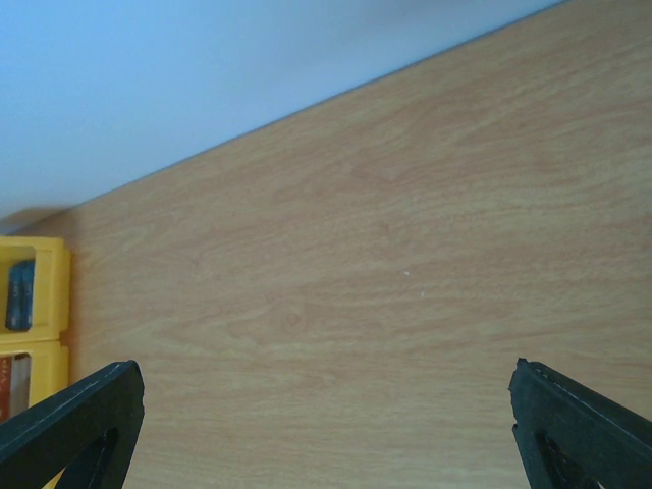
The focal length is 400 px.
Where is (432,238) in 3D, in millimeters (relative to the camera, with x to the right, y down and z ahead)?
(77, -2, 283)

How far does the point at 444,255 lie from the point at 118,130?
28.8 cm

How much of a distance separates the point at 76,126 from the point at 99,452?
1.063ft

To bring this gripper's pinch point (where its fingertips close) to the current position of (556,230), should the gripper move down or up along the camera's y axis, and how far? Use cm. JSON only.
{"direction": "up", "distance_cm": 4.1}

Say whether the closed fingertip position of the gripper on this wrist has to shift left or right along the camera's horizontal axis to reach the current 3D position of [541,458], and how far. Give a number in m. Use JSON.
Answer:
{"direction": "right", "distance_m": 0.044}

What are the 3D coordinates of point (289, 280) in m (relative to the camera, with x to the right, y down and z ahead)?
(-0.028, 0.033, 0.340)

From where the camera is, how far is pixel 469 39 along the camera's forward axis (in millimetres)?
283

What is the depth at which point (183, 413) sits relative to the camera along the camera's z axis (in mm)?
385

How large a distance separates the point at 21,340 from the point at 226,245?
0.901 feet

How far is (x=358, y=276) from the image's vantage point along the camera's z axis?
308mm

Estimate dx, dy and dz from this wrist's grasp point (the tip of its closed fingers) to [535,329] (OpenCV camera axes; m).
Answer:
(0.131, 0.021, 0.151)

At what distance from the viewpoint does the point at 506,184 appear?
0.262 m

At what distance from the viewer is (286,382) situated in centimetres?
33.1

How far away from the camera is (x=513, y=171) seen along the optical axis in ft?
0.855

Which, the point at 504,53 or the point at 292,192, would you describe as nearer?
the point at 504,53

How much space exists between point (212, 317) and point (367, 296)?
0.160 meters

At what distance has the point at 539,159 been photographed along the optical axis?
0.254 m

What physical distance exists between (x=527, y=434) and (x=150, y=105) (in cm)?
32.5

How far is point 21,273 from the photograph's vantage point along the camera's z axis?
0.545 meters

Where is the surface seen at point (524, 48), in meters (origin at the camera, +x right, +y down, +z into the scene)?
(0.134, -0.129, 0.264)

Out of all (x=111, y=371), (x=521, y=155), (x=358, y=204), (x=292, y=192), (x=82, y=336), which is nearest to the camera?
(x=111, y=371)

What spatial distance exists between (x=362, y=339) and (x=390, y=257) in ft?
0.216

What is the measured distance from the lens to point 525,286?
25.1 cm

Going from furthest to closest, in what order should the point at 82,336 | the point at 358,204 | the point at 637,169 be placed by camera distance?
1. the point at 82,336
2. the point at 358,204
3. the point at 637,169

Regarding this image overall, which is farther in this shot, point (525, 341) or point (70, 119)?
point (70, 119)

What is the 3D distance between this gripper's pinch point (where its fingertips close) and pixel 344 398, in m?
0.226
